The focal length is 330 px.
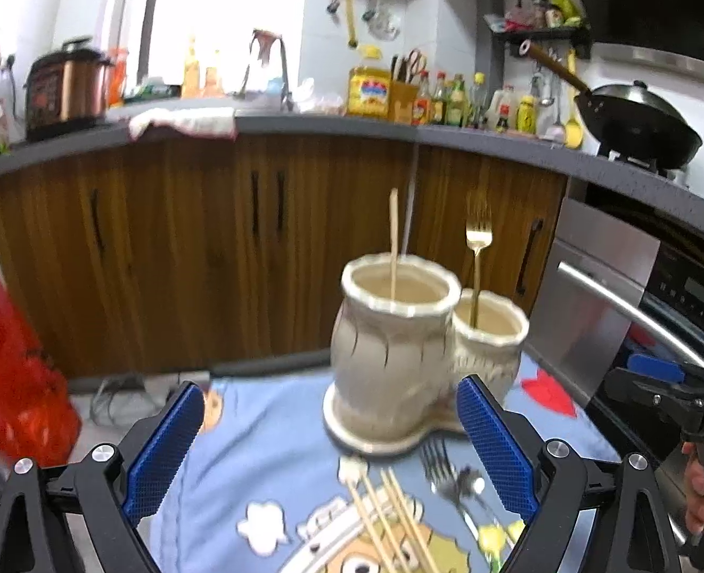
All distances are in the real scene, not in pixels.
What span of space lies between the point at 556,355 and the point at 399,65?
1145 millimetres

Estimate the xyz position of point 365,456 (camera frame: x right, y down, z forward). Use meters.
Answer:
(0.014, 0.148, 0.261)

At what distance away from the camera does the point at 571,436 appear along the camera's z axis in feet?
0.90

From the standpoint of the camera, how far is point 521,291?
0.58 metres

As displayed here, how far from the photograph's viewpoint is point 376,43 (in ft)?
3.71

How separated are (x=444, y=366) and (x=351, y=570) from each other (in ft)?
0.54

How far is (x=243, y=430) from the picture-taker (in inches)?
10.23

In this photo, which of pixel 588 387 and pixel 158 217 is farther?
pixel 158 217

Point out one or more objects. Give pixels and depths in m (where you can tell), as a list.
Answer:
- gold fork [476,259]
- blue cartoon cloth [277,452]: 0.251 m
- cream two-cup utensil holder [395,345]: 0.206 m

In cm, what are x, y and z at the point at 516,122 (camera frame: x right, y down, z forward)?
(61.0, -59.7, 98.9)

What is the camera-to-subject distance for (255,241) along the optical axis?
31.23 inches

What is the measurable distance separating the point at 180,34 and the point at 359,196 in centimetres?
109.3

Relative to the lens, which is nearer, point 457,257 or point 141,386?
point 457,257

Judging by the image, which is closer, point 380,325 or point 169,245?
point 380,325

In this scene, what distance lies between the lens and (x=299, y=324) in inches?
37.73

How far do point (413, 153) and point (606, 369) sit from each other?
28.13 inches

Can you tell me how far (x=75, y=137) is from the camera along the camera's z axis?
47.2 centimetres

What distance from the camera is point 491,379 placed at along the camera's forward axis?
0.24 metres
